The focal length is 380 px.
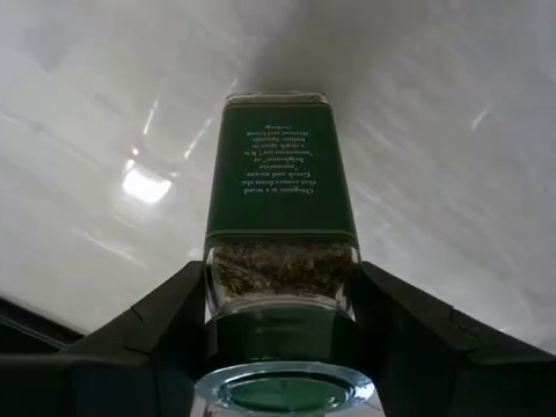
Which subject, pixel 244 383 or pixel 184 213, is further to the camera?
pixel 184 213

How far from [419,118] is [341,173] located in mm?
61

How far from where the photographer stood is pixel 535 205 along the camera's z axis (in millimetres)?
178

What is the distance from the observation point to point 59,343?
0.39 metres

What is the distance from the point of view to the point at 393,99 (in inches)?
6.01

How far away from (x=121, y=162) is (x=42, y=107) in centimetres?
4.8

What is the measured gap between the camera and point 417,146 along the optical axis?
16.6 centimetres

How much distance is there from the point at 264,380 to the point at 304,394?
0.01 meters

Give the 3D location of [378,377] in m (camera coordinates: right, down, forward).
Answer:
(0.023, 0.038, 0.087)

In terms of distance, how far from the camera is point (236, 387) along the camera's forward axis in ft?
0.27

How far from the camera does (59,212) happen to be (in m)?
0.25

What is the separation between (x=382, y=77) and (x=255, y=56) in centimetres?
5.0

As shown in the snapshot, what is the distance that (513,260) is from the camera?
20.4cm

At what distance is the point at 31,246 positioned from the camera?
0.29 meters

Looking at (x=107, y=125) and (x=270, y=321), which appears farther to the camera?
(x=107, y=125)

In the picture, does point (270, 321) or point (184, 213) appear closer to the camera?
point (270, 321)

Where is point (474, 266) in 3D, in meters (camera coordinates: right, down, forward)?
(0.106, 0.032, 0.213)
